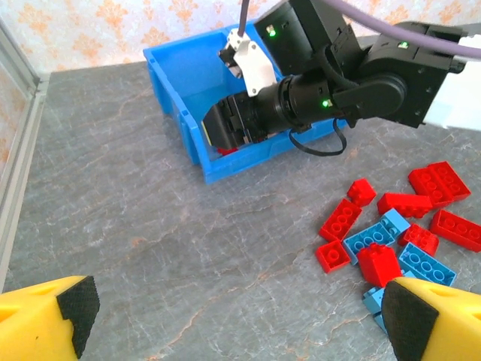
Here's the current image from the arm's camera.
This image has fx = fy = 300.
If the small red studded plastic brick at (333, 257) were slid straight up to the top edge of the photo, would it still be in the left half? No
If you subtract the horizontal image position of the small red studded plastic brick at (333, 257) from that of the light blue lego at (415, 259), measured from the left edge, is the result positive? Yes
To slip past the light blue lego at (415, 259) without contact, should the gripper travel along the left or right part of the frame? Left
